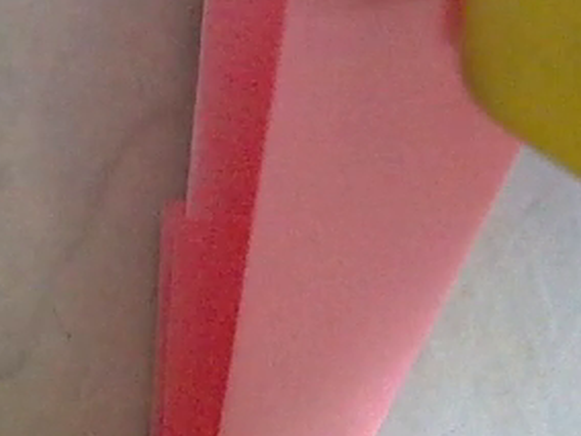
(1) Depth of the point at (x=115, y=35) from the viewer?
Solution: 7.7 centimetres.
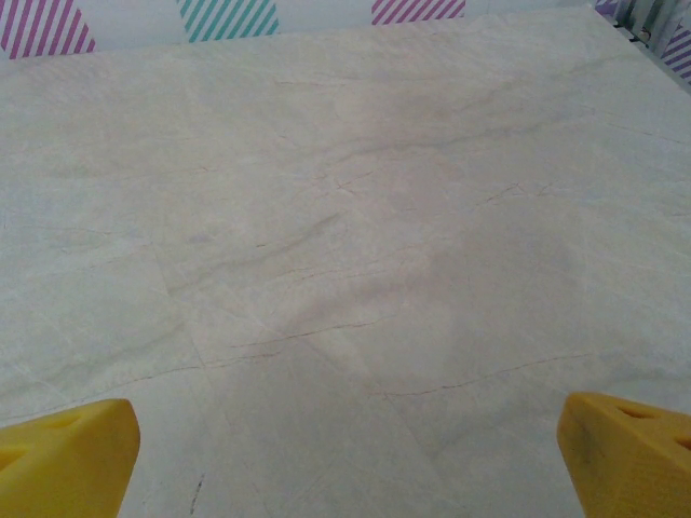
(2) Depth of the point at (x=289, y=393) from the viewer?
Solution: 17.0 centimetres.
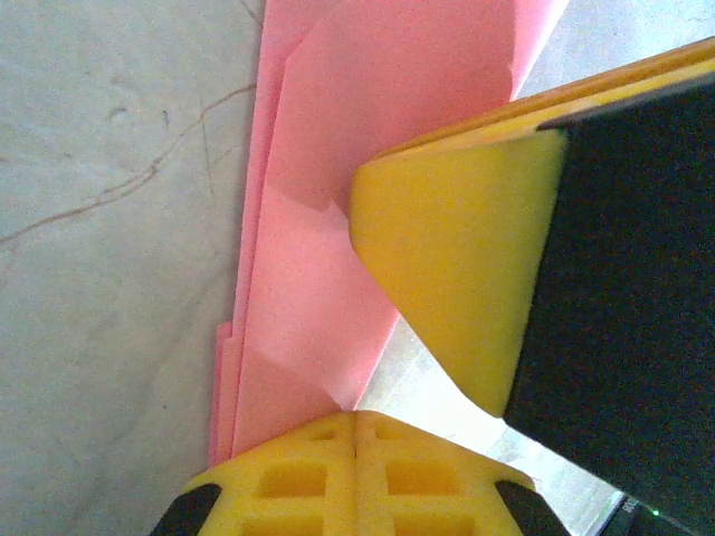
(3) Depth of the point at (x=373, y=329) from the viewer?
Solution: 9.1 centimetres.
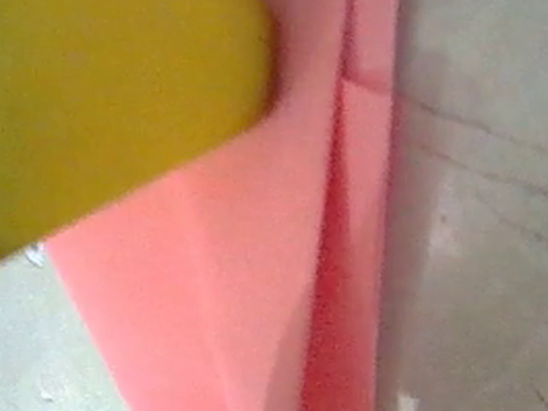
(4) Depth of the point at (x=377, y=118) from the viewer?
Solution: 9.0 centimetres.
